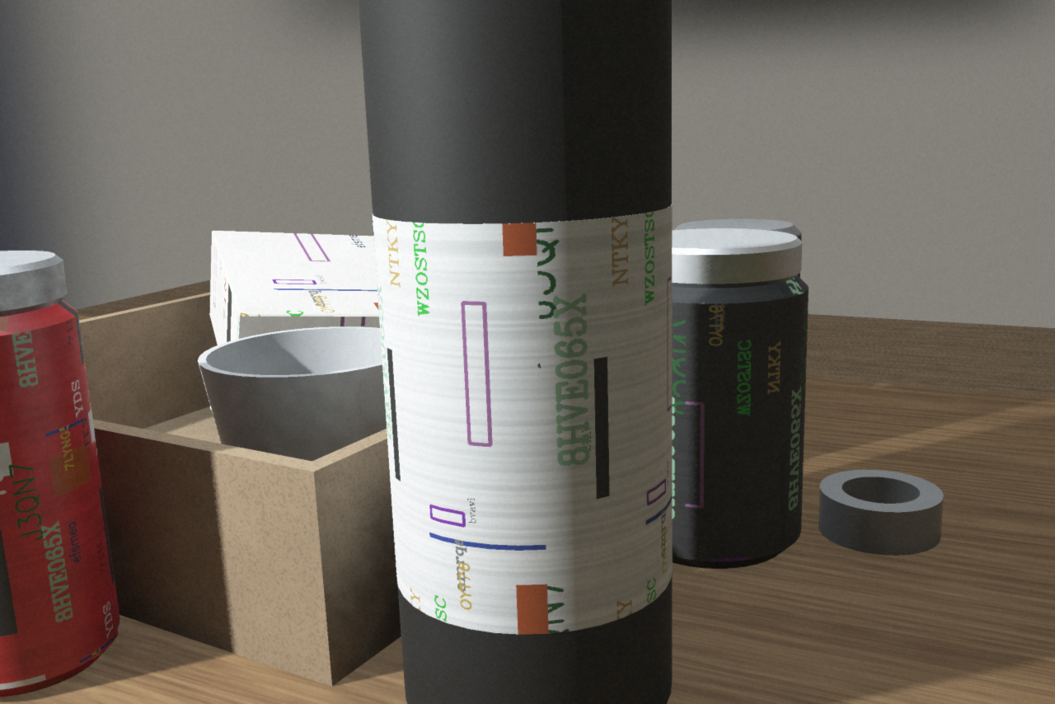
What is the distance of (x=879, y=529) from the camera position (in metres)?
0.42

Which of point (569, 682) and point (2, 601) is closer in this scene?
point (569, 682)

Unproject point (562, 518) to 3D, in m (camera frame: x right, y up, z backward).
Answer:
(0.010, -0.046, -0.279)

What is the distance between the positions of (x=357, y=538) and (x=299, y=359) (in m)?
0.14

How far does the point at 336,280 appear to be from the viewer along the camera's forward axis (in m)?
0.55

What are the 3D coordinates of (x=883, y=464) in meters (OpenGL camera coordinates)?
(0.183, -0.058, -0.524)

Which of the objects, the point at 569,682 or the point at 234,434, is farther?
the point at 234,434

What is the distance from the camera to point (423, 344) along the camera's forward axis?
10.90 inches

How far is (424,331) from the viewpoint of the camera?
275mm

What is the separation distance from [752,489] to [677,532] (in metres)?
0.04

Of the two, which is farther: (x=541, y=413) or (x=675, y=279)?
(x=675, y=279)

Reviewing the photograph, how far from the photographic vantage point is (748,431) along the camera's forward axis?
0.39 meters

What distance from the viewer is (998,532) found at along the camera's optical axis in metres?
0.44

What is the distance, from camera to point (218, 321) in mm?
577

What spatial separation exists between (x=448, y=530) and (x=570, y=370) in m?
0.06

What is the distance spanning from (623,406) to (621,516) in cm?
3.2

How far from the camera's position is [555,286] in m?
0.26
